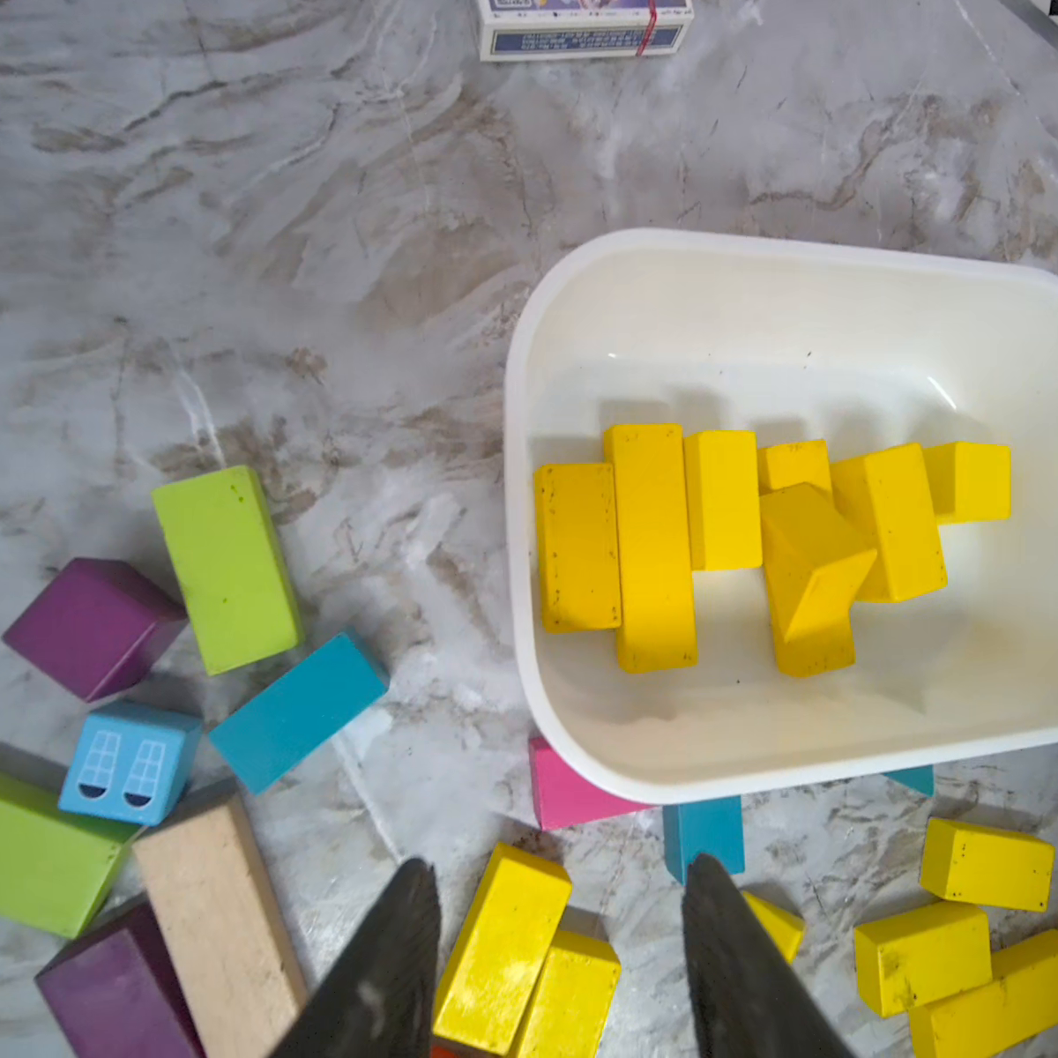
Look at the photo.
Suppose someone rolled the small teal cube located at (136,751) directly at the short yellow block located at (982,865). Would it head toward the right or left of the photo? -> right
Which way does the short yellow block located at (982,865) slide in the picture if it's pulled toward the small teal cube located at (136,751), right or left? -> left
